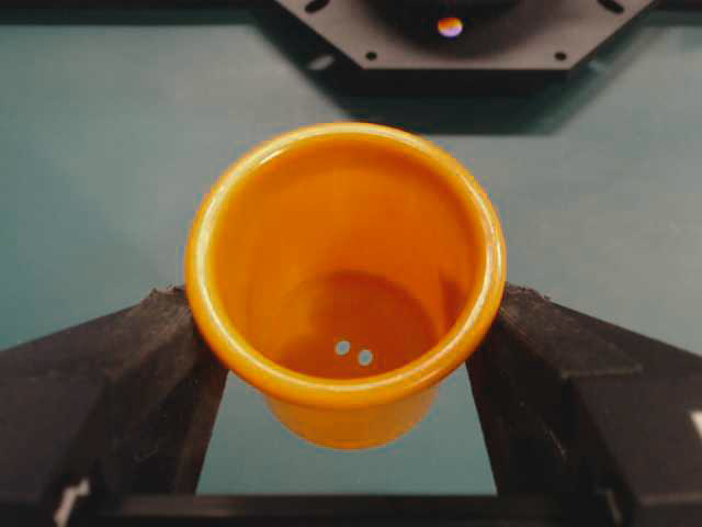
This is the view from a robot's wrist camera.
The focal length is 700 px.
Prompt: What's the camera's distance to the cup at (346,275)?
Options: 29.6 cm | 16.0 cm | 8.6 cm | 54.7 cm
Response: 16.0 cm

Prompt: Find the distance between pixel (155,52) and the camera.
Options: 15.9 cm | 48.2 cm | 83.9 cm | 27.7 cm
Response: 27.7 cm

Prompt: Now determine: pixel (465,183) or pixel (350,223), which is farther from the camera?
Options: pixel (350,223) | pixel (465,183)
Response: pixel (350,223)

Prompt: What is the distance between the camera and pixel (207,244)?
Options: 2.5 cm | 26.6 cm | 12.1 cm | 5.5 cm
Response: 12.1 cm

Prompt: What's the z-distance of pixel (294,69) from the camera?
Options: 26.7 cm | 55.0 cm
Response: 26.7 cm

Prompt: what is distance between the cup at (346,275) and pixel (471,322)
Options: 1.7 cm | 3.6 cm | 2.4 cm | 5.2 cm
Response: 5.2 cm

